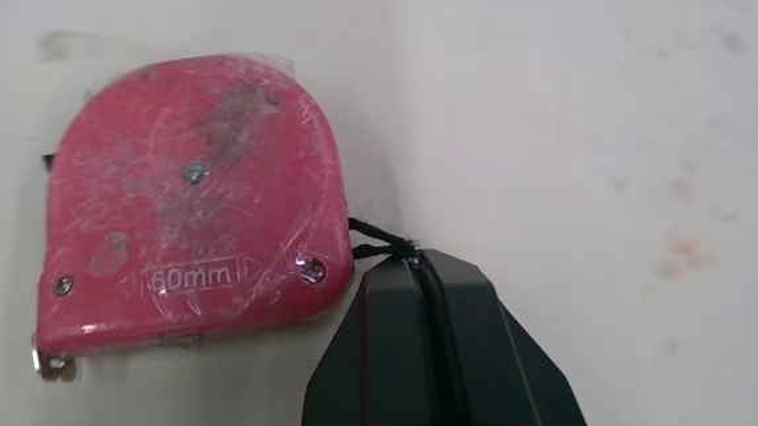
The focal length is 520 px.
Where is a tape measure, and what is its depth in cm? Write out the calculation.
Location: (189, 199)
Endpoints: (47, 227), (340, 173)
Size in the image = sqrt((340 - 47)^2 + (227 - 173)^2) = 298 px
Physical size ≈ 5.2 cm
Distance from the camera = focal length * physical size / size in the image = 520 * 5.2 / 298 = 9.1 cm
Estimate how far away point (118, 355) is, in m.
0.096
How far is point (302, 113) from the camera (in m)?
0.097
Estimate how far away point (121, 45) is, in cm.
12.2
